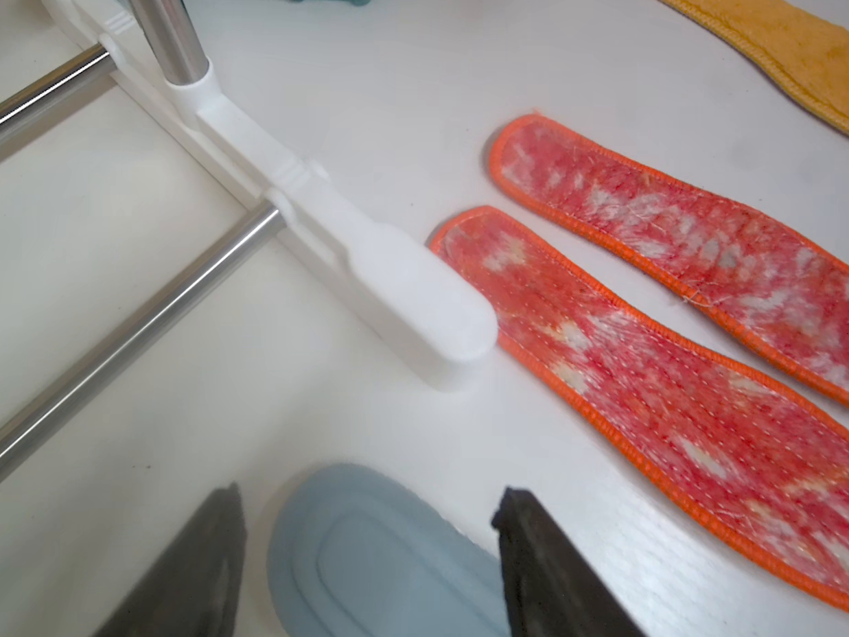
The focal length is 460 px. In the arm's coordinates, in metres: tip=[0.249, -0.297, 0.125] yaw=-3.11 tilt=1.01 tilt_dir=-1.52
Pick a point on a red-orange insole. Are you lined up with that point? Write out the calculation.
Red-orange insole: at (755, 462)
Going straight down, the gripper lands at: (380, 527)
Error right in the image ≈ 0.162 m
Error up in the image ≈ 0.022 m
Image right, in the arm's axes = (cos(yaw), sin(yaw)) = (cos(-3.11), sin(-3.11)) = (-1.000, -0.032)
Image up, in the arm's axes = (-sin(yaw), cos(yaw)) = (0.032, -1.000)
Move = error right × image right + error up × image up = 0.162 × (-1.000, -0.032) + 0.022 × (0.032, -1.000) = (-0.161, -0.027) m
Target = tip + move = (0.249, -0.297) + (-0.161, -0.027) = (0.088, -0.324) m
Distance to move = √((-0.161)² + (-0.027)²) = 0.163 m
Lined up (within 0.02 m)? 0.163 ≥ 0.02, so no
